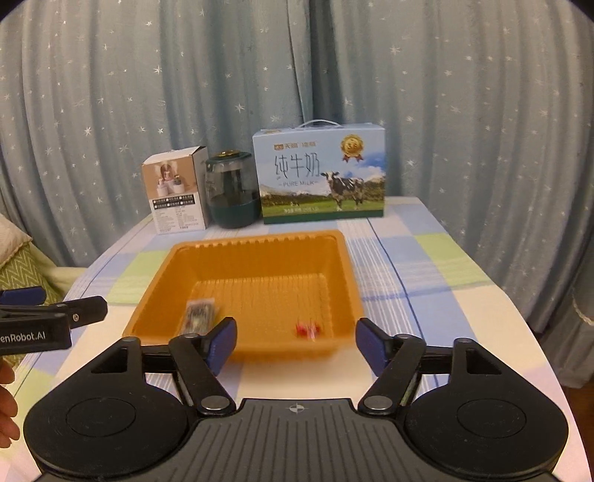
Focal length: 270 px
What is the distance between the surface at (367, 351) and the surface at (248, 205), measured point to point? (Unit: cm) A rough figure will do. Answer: approximately 54 centimeters
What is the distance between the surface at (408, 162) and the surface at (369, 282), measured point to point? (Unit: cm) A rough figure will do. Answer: approximately 48 centimeters
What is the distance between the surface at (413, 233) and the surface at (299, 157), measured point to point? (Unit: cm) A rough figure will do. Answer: approximately 28 centimeters
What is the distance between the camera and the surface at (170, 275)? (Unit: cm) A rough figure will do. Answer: approximately 39 centimeters
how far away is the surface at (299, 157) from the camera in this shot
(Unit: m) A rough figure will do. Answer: approximately 0.55 meters
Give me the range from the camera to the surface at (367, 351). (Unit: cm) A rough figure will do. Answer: approximately 11 centimeters
